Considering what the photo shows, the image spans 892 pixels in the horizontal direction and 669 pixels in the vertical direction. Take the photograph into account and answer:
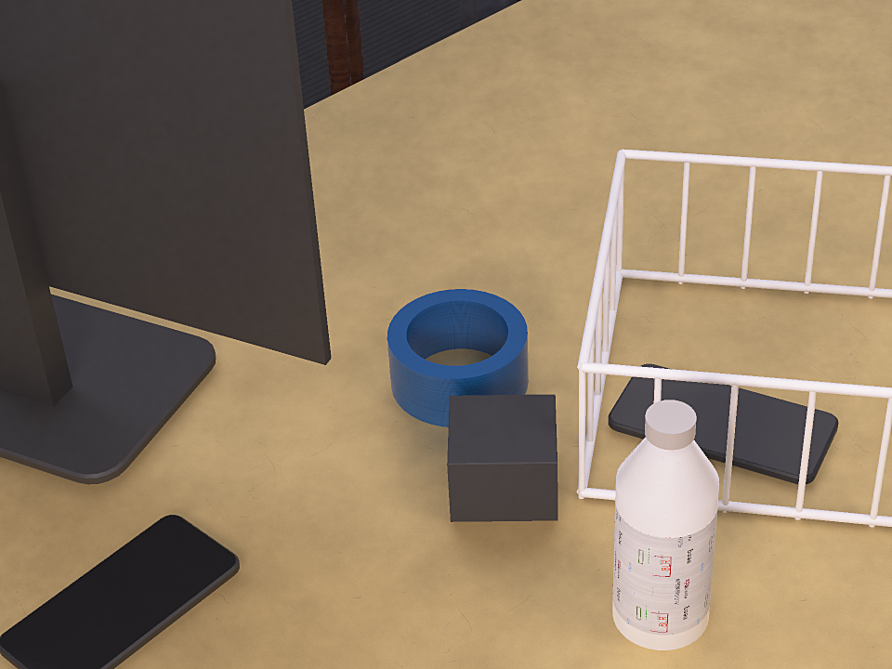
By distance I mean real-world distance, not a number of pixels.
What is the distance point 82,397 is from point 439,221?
35.0 centimetres

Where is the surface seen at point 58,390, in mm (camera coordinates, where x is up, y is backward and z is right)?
(-42, -1323, -291)

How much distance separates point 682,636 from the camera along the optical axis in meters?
1.125

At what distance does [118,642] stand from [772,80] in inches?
33.35

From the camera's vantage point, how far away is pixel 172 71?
1.095m

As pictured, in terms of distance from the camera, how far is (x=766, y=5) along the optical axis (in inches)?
69.27

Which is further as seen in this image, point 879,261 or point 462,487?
point 879,261

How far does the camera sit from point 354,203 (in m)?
1.526

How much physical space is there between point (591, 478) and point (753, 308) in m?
0.232

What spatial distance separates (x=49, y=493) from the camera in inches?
49.83

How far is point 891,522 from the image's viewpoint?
1.199 metres

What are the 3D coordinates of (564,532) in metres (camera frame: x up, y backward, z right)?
(-0.137, -1.214, 0.082)

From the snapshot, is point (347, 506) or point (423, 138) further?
point (423, 138)

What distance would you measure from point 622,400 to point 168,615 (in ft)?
1.214

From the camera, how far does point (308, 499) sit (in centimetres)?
125.0

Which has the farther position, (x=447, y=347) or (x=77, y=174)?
(x=447, y=347)

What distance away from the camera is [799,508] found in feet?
3.960
